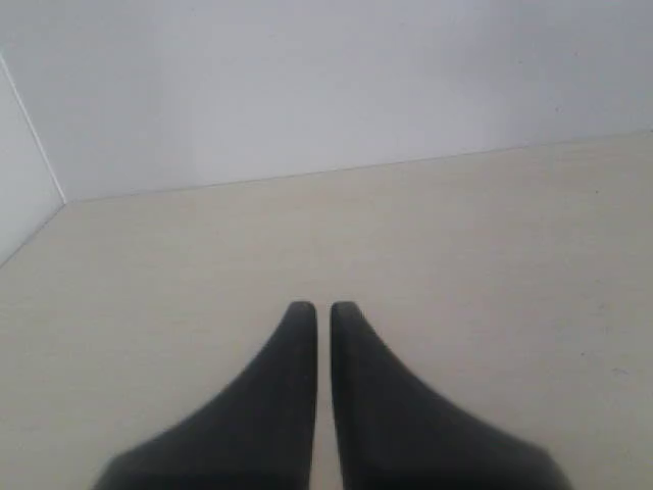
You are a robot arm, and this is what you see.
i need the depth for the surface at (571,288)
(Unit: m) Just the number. 0.400
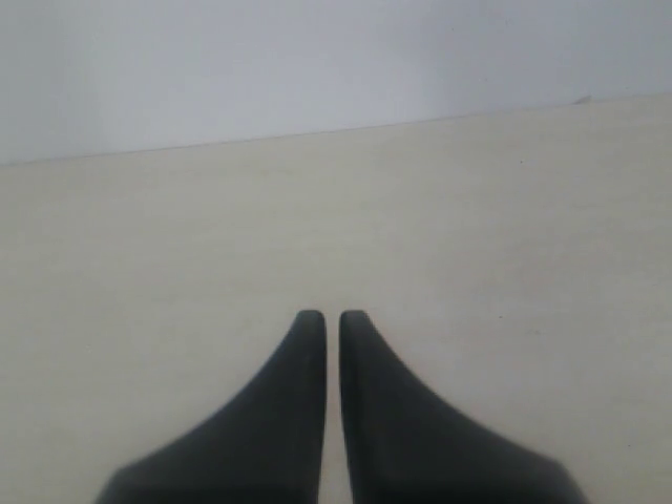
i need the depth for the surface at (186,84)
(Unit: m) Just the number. 0.582
